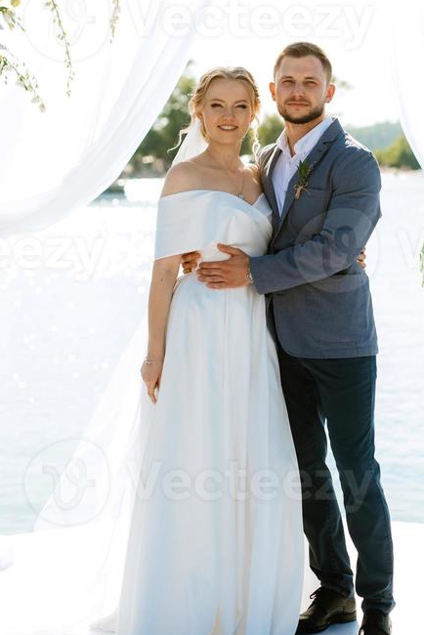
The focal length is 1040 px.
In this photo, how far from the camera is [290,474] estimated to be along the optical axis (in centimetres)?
300

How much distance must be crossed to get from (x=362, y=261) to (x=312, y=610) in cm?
105

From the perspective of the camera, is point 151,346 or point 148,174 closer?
point 151,346

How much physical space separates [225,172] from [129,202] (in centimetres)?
2918

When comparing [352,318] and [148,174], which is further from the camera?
[148,174]

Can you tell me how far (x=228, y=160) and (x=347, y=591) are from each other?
136cm

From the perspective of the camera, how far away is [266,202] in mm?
3106

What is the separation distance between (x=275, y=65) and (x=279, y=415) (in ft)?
3.37

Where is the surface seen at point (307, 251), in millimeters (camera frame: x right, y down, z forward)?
(262, -181, 2842)

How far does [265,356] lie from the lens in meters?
2.98

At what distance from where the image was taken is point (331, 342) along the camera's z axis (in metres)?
2.94

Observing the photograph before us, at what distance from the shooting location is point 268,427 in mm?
2973

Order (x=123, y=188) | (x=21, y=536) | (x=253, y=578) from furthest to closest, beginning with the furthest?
(x=123, y=188), (x=21, y=536), (x=253, y=578)

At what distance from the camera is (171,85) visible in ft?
11.6

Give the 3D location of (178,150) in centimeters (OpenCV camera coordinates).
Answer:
(-10, -51, 318)

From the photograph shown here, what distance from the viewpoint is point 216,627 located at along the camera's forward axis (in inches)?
118

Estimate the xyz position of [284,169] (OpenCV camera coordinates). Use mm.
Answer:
(217, -442, 3077)

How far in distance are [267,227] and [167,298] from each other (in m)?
0.37

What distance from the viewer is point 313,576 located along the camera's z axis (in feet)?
10.7

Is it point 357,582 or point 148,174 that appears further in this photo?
point 148,174

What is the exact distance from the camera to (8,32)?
365cm

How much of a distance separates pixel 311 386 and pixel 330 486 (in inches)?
12.1

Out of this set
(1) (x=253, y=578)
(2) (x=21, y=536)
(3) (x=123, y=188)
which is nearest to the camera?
(1) (x=253, y=578)
